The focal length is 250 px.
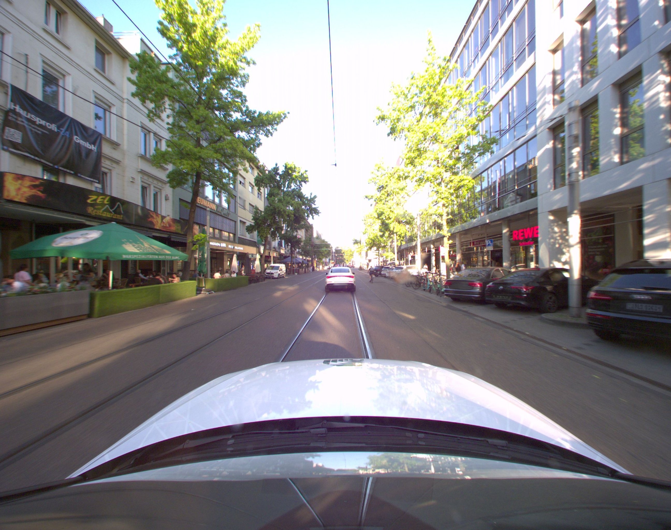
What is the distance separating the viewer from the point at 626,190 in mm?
8204

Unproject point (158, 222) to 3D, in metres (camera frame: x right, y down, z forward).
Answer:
(-10.96, -2.44, 15.12)

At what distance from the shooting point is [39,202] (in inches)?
365

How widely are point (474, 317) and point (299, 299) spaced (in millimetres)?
7003

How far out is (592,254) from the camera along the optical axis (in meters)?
12.9

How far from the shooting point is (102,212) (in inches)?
460

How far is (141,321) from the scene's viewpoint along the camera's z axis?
7.27 meters

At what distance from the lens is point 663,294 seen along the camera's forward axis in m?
4.20

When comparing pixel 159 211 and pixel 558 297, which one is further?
pixel 159 211

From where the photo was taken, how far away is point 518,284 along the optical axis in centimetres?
807

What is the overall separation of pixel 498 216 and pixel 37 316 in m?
19.8

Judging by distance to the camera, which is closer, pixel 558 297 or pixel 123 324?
pixel 123 324

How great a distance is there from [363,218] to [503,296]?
36.9 m

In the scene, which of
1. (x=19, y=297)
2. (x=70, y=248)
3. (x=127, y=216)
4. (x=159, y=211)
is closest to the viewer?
(x=19, y=297)

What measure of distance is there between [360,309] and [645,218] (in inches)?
356

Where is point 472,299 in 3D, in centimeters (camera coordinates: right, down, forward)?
(598, 162, 1135)

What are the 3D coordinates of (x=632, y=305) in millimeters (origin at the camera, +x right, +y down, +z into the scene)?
(5242, 737, 4498)

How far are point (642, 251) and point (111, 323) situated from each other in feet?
52.0

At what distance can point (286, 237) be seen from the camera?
41.6m

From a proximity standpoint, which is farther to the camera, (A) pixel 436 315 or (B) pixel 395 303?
(B) pixel 395 303

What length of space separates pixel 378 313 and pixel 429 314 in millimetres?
1604

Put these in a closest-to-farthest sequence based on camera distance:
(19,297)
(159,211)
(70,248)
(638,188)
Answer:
(19,297) < (638,188) < (70,248) < (159,211)

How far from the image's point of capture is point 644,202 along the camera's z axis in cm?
756
